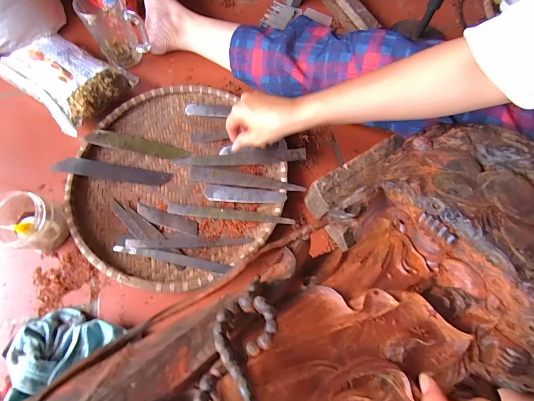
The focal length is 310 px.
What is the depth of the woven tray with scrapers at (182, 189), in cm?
49.7
